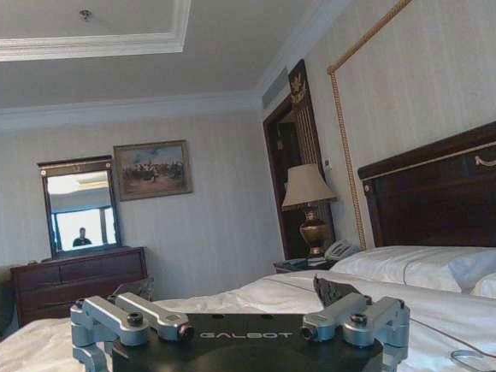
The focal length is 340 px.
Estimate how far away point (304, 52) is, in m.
2.819
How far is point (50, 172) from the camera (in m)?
3.442
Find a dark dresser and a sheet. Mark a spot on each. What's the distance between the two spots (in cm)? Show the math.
Dark dresser: at (48, 286), depth ~ 293.7 cm
Sheet: at (31, 369), depth ~ 92.6 cm
Difference in the image plane ~ 100.9 cm
Depth difference = 293.7 - 92.6 = 201.1 cm
Distance = sqrt(difference in the image plane**2 + depth difference**2) = sqrt(100.9**2 + 201.1**2) = 225.0 cm
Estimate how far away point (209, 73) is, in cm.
339.1
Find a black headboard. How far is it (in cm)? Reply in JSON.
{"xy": [430, 194], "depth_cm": 169.8}
